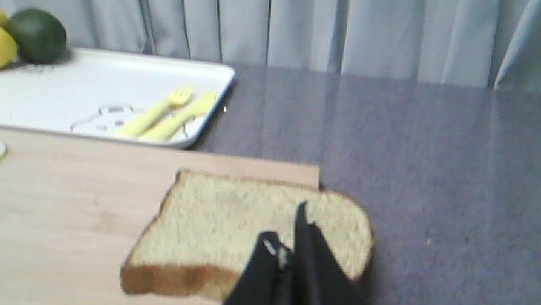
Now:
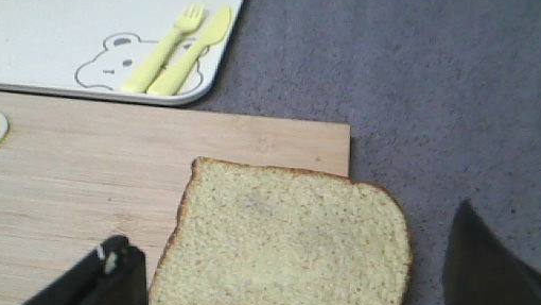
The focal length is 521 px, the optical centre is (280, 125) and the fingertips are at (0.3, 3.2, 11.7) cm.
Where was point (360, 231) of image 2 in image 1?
[327, 222]
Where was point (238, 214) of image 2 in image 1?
[217, 206]
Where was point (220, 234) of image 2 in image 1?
[200, 218]
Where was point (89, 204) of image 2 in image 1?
[76, 205]
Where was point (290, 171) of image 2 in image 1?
[265, 182]
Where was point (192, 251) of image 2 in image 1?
[173, 227]
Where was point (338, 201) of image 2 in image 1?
[309, 203]
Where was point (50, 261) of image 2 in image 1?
[35, 241]
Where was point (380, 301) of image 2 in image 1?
[345, 267]
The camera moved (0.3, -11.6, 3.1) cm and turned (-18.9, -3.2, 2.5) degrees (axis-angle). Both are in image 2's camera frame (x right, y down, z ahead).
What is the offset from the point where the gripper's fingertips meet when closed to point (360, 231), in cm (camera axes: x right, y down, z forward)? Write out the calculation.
Same point in image 1: (327, 222)
Lens distortion: small
Without the rotation = (327, 222) rotated by (18.9, 3.2, -2.5) degrees = (357, 46)
Shift in y = 46 - 231 = -185 px
Pixels from centre = 46 - 125 = -79 px
Depth = (focal length · move down - pixels from centre · move ahead) / shift = (521 · (-11.6) - (-79) · 3.1) / (-185) = (-6043.6 - (-244.9)) / (-185) = -5798.7 / (-185) = 31.3 cm
Right of the camera = (x - centre x) · depth / focal length = (360 - 280) · 31.3 / 521 = 4.8 cm
Down from the camera = (y - centre y) · depth / focal length = (231 - 125) · 31.3 / 521 = 6.4 cm
Offset = (right, down, depth) - fingertips = (4.8, 6.4, 31.3) - (0.3, 3.2, 11.7) = (4.5, 3.2, 19.6) cm
Between the fingers? no
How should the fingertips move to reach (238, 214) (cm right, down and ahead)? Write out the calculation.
Same point in image 1: (217, 206)
Lens distortion: small
Without the rotation = (217, 206) rotated by (18.9, 3.2, -2.5) degrees = (246, 35)
Shift in y = 35 - 214 = -179 px
Pixels from centre = 35 - 125 = -90 px
Depth = (focal length · move down - pixels from centre · move ahead) / shift = (521 · (-11.6) - (-90) · 3.1) / (-179) = (-6043.6 - (-279)) / (-179) = -5764.6 / (-179) = 32.2 cm
Right of the camera = (x - centre x) · depth / focal length = (238 - 280) · 32.2 / 521 = -2.6 cm
Down from the camera = (y - centre y) · depth / focal length = (214 - 125) · 32.2 / 521 = 5.5 cm
Offset = (right, down, depth) - fingertips = (-2.6, 5.5, 32.2) - (0.3, 3.2, 11.7) = (-2.9, 2.3, 20.5) cm
Between the fingers? no
